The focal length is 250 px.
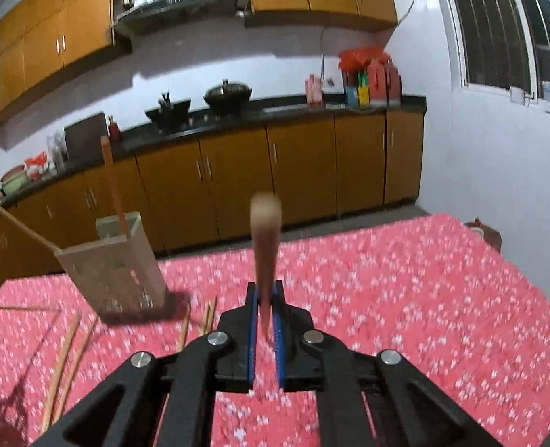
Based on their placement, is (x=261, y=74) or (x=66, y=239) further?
(x=261, y=74)

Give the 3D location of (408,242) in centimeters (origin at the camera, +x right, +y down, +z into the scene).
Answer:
(25.7, 3.5, 42.8)

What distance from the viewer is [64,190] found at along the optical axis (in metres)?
1.18

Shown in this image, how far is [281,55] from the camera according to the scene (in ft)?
5.31

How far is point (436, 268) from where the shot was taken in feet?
1.16

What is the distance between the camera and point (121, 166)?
123.1 cm

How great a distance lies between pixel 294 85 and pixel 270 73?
8.40 inches

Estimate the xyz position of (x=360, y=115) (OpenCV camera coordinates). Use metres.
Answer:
(0.543, -0.678, 1.395)

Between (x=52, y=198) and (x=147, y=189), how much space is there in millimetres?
759

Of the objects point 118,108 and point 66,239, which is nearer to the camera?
point 66,239

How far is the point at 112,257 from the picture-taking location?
25.4 centimetres

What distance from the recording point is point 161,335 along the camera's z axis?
0.29 metres

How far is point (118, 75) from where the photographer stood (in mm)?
1400

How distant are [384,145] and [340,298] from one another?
1.49m

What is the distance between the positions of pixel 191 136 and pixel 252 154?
1.204ft

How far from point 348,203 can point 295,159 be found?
51.5 cm

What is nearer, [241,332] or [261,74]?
[241,332]

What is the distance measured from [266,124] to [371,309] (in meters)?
1.23

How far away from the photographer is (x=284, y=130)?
135.9 cm

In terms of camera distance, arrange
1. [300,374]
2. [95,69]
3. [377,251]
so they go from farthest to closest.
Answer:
1. [95,69]
2. [377,251]
3. [300,374]

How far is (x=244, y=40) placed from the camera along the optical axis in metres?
1.51

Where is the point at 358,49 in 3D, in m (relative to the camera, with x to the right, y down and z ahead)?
(0.713, -1.450, 1.621)

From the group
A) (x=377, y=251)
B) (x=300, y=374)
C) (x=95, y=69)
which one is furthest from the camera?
(x=95, y=69)
